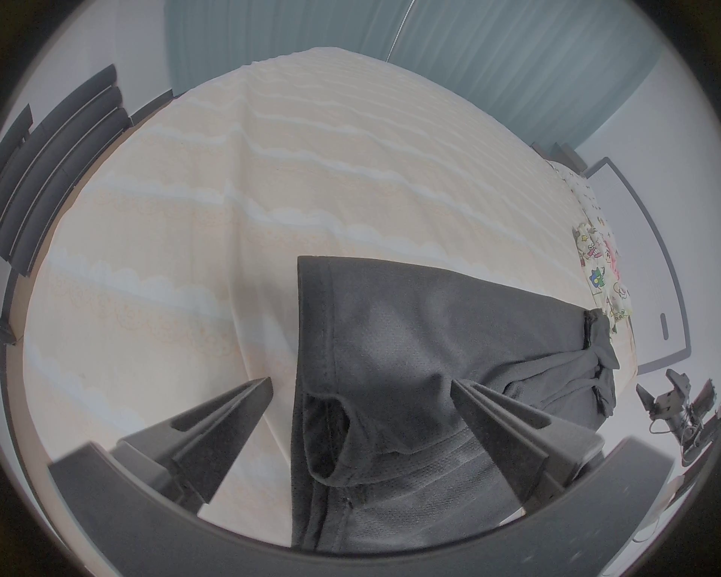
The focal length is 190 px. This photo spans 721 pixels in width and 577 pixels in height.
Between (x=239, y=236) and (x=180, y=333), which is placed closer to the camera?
(x=180, y=333)

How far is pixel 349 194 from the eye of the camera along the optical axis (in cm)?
14.0

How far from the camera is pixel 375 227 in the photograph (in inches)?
5.32

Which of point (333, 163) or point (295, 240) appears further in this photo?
point (333, 163)

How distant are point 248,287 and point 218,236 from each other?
0.04 meters

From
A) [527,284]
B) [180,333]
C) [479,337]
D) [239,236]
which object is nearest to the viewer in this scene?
[180,333]

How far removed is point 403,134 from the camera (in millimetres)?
214

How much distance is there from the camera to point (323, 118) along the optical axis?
0.586 ft

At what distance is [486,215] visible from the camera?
0.644 feet

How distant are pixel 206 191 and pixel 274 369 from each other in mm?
124

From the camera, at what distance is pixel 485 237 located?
178 millimetres

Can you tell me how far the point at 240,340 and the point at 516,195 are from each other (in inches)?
17.00

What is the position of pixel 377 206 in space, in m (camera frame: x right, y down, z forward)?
(0.014, -0.064, 0.144)

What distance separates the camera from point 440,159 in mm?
214

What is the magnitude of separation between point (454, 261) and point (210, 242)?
0.17m

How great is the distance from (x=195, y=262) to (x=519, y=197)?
453 mm

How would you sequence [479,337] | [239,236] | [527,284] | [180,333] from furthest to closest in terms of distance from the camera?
[527,284] > [479,337] > [239,236] > [180,333]

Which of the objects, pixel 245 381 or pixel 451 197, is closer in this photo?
pixel 245 381

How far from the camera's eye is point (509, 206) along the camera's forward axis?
23.5 cm

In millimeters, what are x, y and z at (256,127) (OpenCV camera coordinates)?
(-100, -155, 142)

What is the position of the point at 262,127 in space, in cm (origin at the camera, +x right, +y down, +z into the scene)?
(-9.4, -15.6, 14.4)

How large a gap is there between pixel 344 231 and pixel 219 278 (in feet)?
0.26

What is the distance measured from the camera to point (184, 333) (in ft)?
0.24
